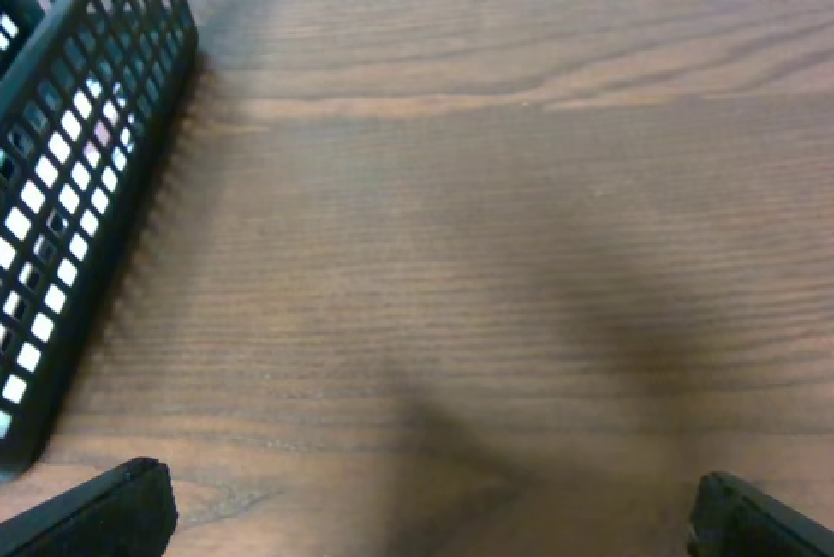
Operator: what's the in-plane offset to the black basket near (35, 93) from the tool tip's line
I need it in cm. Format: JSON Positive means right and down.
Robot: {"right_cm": -13.8, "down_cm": -5.9}
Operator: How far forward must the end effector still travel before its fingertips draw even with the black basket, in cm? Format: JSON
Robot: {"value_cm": 13.3}
